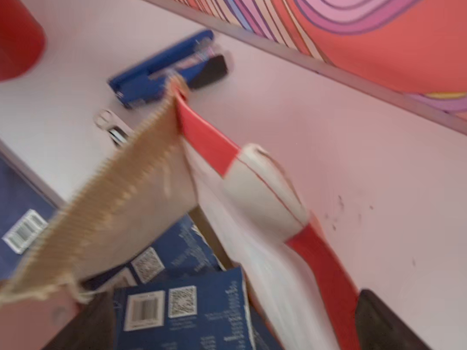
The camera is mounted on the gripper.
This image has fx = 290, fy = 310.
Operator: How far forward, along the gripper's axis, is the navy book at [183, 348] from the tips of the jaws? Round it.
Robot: Around 9 centimeters.
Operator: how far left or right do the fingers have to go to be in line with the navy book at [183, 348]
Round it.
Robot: Left: 5 centimeters.
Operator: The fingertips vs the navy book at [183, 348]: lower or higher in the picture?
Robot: Higher.
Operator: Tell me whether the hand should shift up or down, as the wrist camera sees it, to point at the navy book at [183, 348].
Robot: Down.
